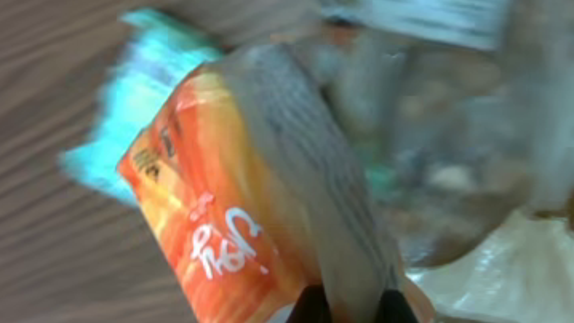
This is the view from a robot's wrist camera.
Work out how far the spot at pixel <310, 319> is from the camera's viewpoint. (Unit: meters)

0.080

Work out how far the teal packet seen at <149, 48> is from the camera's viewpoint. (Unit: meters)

0.217

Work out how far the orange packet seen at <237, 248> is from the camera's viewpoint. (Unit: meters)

0.101

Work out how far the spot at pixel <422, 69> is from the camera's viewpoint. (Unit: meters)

0.183

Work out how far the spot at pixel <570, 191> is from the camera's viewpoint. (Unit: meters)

0.181

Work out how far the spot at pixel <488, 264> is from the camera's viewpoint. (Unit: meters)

0.188

